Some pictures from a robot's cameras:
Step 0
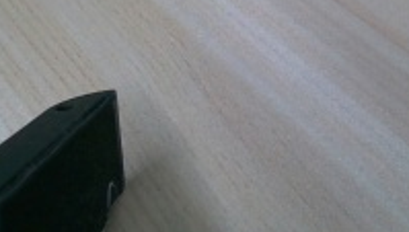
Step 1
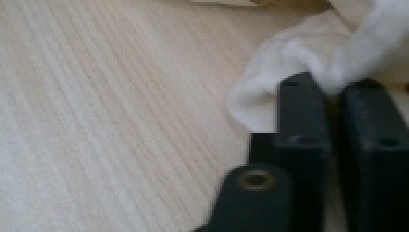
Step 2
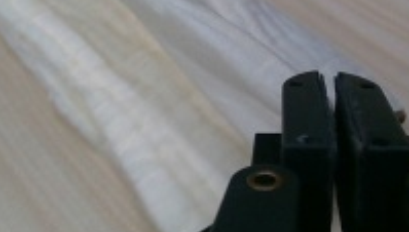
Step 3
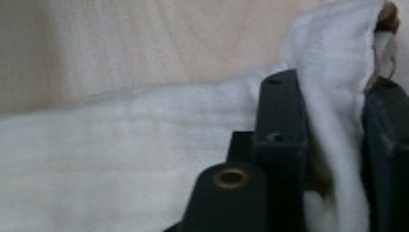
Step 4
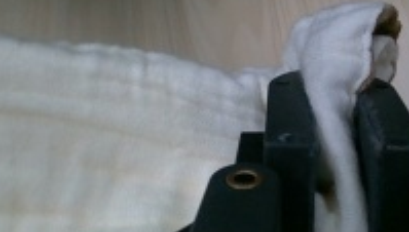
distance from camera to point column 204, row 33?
Around 253 mm.

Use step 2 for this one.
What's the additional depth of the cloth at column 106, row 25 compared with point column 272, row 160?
Something like 108 mm.

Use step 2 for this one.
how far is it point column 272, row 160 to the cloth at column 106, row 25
That's roughly 128 mm.

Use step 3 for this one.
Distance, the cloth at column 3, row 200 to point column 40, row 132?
Roughly 14 mm in a straight line.

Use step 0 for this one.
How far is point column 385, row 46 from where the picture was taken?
The camera is 108 mm from point column 385, row 46.

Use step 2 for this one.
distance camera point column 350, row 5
177 mm.

